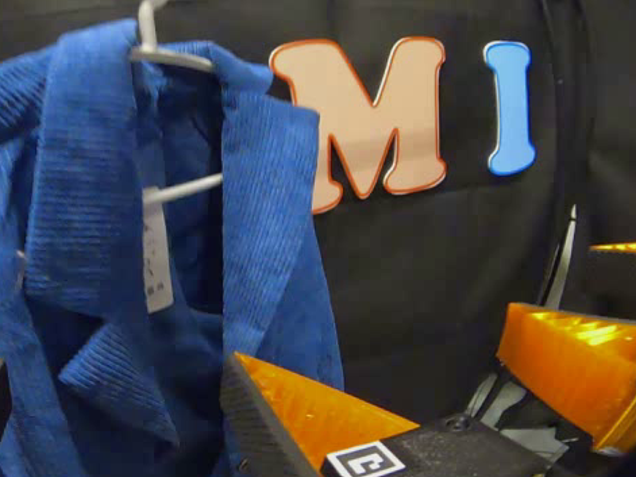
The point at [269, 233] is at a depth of 26.3 cm.
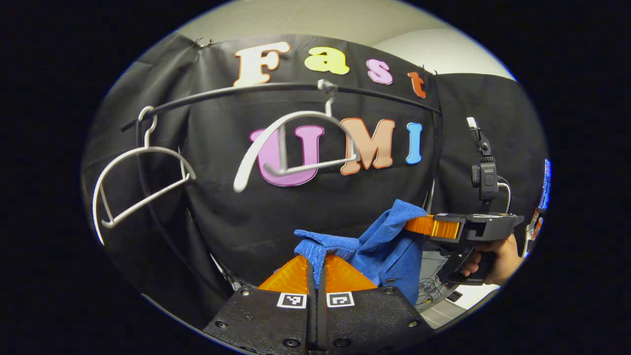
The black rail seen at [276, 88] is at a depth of 22.5 cm.
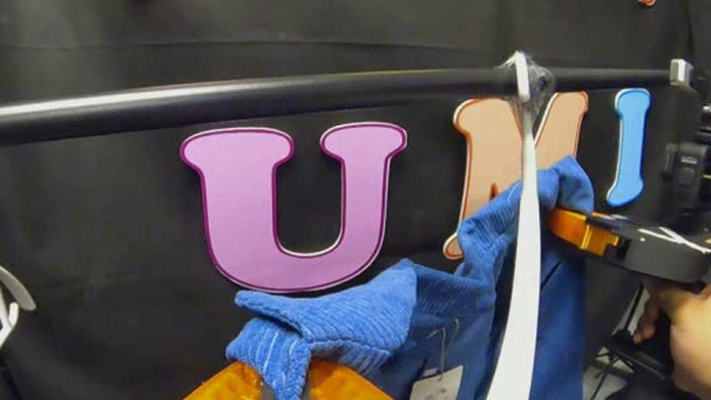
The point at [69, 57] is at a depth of 44.2 cm.
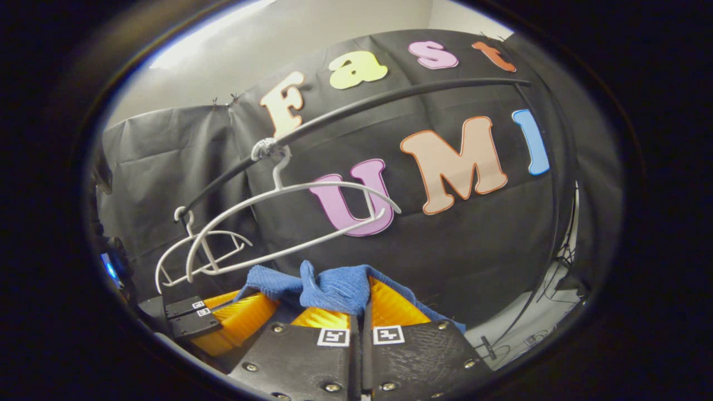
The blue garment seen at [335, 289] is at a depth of 11.0 cm.
